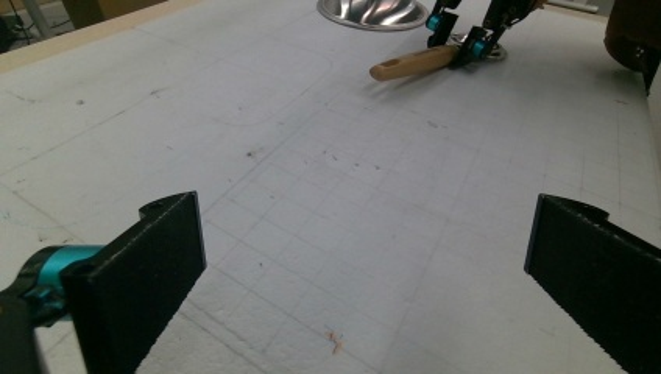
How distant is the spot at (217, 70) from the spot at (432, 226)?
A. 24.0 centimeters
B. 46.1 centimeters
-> A
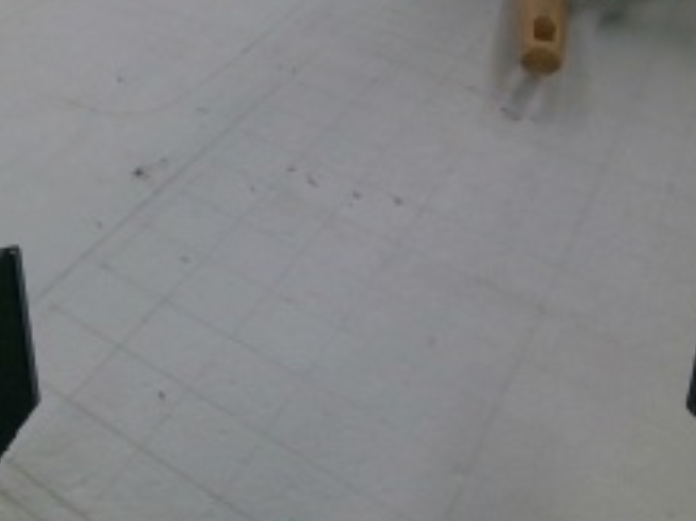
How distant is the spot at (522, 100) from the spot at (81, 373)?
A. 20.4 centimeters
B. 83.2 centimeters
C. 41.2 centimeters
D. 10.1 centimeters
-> A
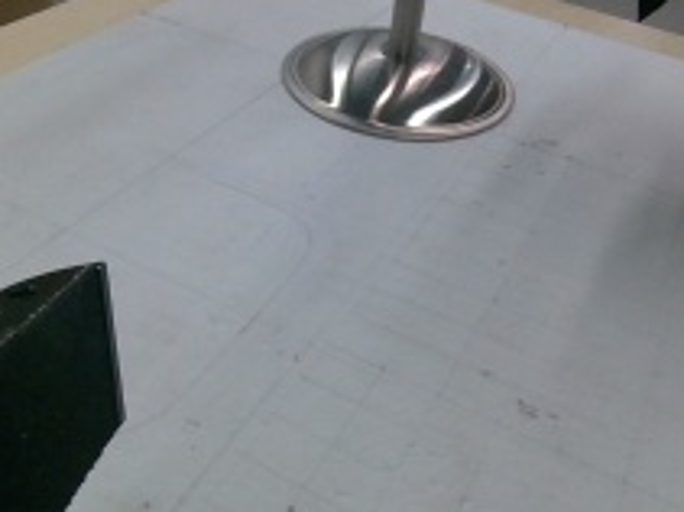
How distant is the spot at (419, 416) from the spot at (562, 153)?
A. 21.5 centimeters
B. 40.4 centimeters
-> A
